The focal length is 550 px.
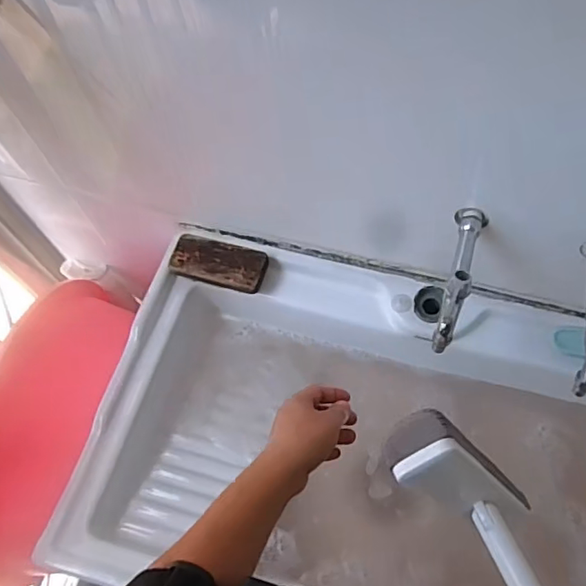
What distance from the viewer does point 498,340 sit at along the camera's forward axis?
0.783 meters

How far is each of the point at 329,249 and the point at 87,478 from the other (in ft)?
1.509

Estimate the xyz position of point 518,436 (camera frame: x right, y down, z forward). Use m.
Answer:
(0.335, 0.214, 0.775)

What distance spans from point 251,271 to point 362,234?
173 mm

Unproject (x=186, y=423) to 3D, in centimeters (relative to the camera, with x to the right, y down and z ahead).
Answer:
(-15.8, 19.7, 82.0)

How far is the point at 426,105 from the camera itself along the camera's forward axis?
2.571 feet

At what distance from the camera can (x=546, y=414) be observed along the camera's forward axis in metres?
0.793

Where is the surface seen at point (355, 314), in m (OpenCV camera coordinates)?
(0.094, 0.033, 0.814)

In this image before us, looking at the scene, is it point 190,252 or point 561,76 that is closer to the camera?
point 561,76

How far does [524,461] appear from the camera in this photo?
0.758 metres

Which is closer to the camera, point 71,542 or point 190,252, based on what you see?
point 71,542

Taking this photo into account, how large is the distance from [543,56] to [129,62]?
561 mm

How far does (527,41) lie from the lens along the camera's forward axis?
71.6 centimetres

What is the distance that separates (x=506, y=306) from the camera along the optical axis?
30.07 inches

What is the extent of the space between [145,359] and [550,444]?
61.0cm

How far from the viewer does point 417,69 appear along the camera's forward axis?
77.4 centimetres

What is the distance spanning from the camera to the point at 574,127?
0.725 m

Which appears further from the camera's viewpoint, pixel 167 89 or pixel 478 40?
pixel 167 89

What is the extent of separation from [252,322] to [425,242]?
11.71 inches

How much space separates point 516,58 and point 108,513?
2.650ft

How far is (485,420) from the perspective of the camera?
79.7 cm
